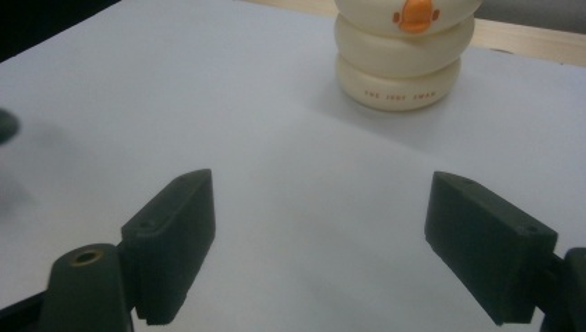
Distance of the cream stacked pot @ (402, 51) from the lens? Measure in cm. approximately 20.4 cm
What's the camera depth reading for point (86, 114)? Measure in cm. approximately 30.6 cm
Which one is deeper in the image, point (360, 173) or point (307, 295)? point (360, 173)
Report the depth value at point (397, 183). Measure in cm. approximately 21.1 cm
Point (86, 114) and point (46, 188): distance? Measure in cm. approximately 9.3 cm
